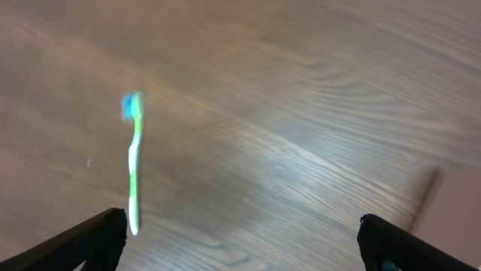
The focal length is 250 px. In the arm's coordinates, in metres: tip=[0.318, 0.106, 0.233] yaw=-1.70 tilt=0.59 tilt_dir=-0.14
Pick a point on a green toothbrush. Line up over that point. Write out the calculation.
Green toothbrush: pixel (132, 105)
Going straight down, the gripper lands at: (239, 183)
Offset right in the picture ≈ -0.152 m
Offset up in the picture ≈ 0.109 m
Picture right, in the arm's axes = (cos(yaw), sin(yaw)) = (cos(-1.70), sin(-1.70)) = (-0.129, -0.992)
Picture up, in the arm's axes = (-sin(yaw), cos(yaw)) = (0.992, -0.129)
Move = offset right × picture right + offset up × picture up = -0.152 × (-0.129, -0.992) + 0.109 × (0.992, -0.129) = (0.128, 0.137) m
Goal = tip + move = (0.318, 0.106) + (0.128, 0.137) = (0.446, 0.243) m
Distance to move = √(0.128² + 0.137²) = 0.187 m
Lined up before moving (within 0.02 m)? 0.187 ≥ 0.02, so no
